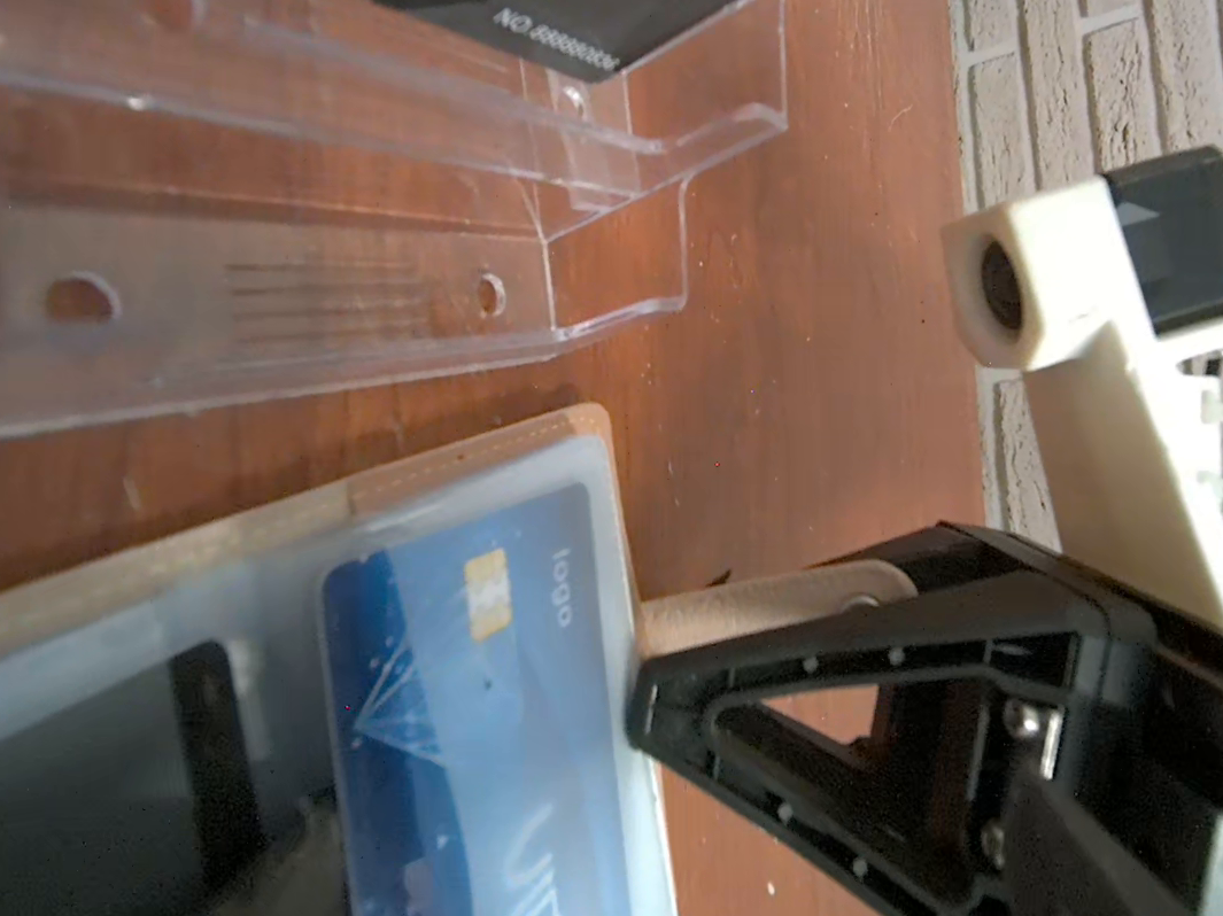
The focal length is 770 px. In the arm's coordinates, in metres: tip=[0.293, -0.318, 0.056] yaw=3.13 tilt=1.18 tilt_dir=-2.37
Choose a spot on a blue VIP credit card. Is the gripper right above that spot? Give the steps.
Blue VIP credit card: at (480, 645)
Going straight down, the gripper lands at: (481, 790)
Error right in the image ≈ -0.001 m
Error up in the image ≈ 0.018 m
Image right, in the arm's axes = (cos(yaw), sin(yaw)) = (cos(3.13), sin(3.13)) = (-1.000, 0.012)
Image up, in the arm's axes = (-sin(yaw), cos(yaw)) = (-0.012, -1.000)
Move = error right × image right + error up × image up = -0.001 × (-1.000, 0.012) + 0.018 × (-0.012, -1.000) = (0.001, -0.018) m
Target = tip + move = (0.293, -0.318) + (0.001, -0.018) = (0.294, -0.336) m
Length of the move = √(0.001² + (-0.018)²) = 0.018 m
Lined up (within 0.02 m)? 0.018 < 0.02, so yes
